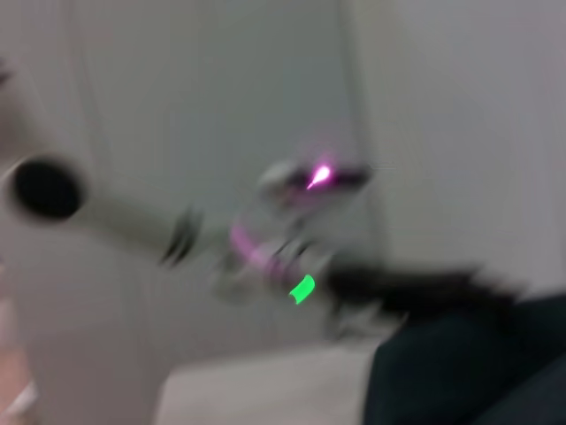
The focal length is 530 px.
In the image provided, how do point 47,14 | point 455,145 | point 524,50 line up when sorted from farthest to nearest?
point 47,14, point 455,145, point 524,50

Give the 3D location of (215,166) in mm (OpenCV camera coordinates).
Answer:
(-195, -128, 1416)

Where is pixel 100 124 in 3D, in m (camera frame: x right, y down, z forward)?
(-0.482, -0.230, 1.379)

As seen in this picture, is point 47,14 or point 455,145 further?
point 47,14

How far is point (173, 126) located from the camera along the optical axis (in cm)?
139.1

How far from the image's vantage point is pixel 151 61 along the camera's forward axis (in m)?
1.364

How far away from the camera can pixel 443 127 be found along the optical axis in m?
0.991

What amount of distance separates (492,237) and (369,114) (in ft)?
1.787

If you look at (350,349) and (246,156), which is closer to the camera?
(350,349)

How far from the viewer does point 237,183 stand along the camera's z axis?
56.22 inches

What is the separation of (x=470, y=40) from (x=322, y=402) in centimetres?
59.0

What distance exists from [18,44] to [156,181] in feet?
1.527

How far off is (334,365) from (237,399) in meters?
0.161

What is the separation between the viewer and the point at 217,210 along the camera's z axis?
1.439m

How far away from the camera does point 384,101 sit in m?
1.240

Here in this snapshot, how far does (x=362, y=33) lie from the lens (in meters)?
1.279

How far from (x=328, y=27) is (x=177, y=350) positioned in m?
0.977

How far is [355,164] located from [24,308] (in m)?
1.003

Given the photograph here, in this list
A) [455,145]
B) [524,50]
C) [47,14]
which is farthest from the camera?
[47,14]

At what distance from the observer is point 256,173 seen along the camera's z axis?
1.427 meters

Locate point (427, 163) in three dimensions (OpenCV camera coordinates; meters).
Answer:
(0.281, -0.103, 1.085)

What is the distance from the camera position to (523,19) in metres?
0.722

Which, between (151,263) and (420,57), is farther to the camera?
(151,263)
